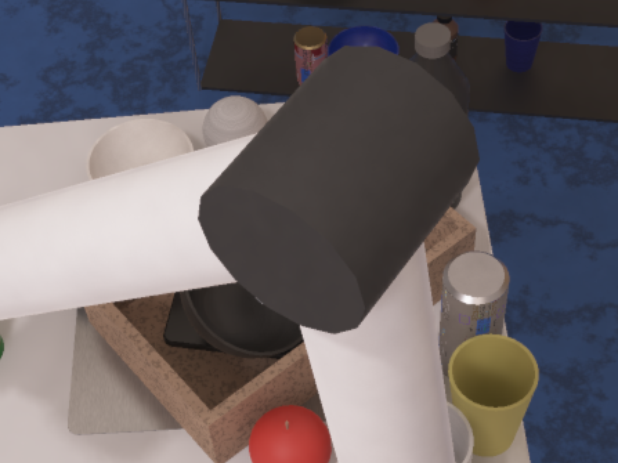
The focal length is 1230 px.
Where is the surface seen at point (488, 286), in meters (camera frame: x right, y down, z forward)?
(0.143, 0.044, 0.992)

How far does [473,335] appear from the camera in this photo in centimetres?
102.3

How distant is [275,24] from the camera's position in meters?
2.679

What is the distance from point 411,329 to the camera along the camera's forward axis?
556mm

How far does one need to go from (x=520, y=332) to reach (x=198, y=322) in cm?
123.5

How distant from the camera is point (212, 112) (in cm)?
122.5

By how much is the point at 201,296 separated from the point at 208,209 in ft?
2.008

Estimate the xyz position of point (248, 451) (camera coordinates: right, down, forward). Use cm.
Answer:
(-5.3, 19.1, 106.2)

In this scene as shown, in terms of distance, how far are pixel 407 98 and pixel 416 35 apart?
573mm

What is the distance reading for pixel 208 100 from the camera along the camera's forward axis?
256.4 centimetres

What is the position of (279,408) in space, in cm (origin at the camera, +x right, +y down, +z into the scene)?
(-2.4, 14.7, 102.3)

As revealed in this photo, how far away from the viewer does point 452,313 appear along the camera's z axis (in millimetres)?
1011

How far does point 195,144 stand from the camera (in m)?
1.281

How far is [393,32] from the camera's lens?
8.669ft

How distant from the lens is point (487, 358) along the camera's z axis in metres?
1.024
